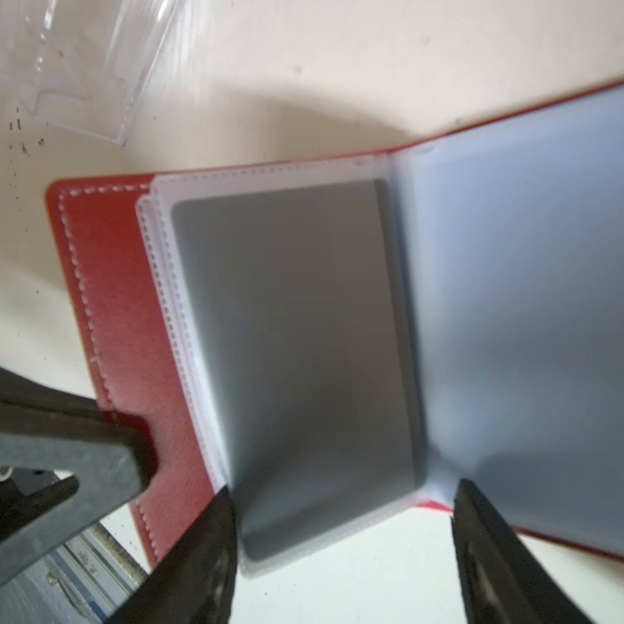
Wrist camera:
Tell me the up/down offset of the facing sleeve near (x=566, y=323) relative to the end effector's line of sight in the wrist image.
Answer: up 47 millimetres
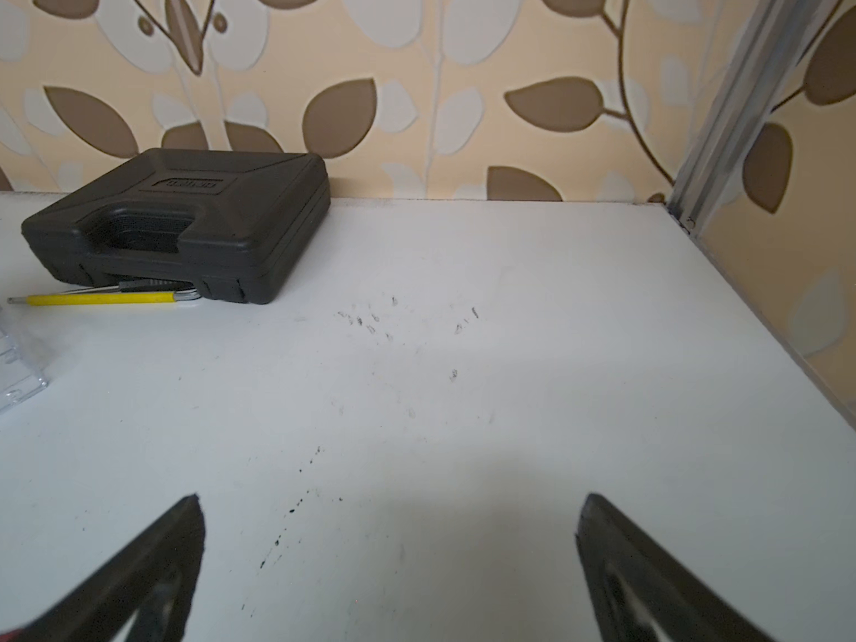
Tell me the up/down offset of the black case near (x=189, y=218) relative to the end effector's line of sight in the wrist image.
Answer: up 6 millimetres
